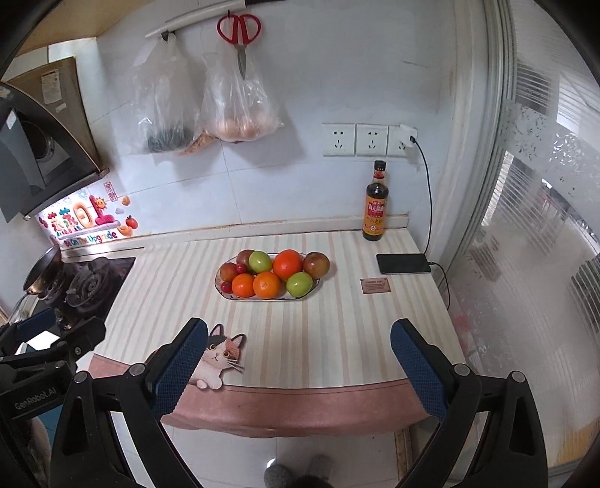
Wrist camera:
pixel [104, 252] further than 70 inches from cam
No.
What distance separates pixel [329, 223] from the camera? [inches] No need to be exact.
29 inches.
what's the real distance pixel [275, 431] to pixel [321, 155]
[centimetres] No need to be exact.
67 centimetres.
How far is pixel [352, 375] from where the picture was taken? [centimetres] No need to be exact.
42 centimetres.
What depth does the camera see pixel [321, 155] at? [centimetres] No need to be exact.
59 centimetres.
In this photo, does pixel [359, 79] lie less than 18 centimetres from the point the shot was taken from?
No.
